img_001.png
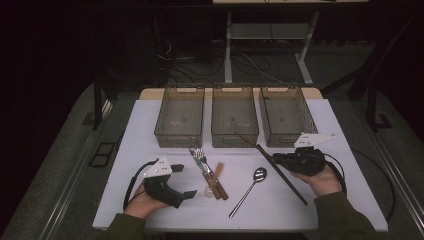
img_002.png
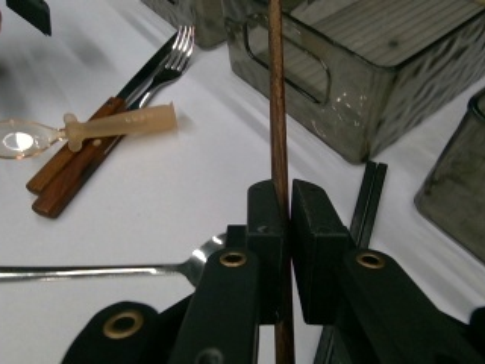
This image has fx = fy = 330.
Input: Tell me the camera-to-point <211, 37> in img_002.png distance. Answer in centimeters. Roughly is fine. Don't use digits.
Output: thirty centimetres
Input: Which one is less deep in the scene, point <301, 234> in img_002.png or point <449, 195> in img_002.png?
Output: point <301, 234> in img_002.png
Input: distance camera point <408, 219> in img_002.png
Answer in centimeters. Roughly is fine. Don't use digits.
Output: nineteen centimetres
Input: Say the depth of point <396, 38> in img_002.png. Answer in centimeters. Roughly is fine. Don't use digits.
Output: twenty-nine centimetres
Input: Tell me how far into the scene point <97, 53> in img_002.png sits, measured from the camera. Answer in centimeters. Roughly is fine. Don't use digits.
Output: thirty-three centimetres
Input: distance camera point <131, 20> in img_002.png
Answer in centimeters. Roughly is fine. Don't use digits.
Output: thirty-six centimetres
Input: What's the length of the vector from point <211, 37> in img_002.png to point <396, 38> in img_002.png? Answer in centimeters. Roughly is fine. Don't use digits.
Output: seventeen centimetres
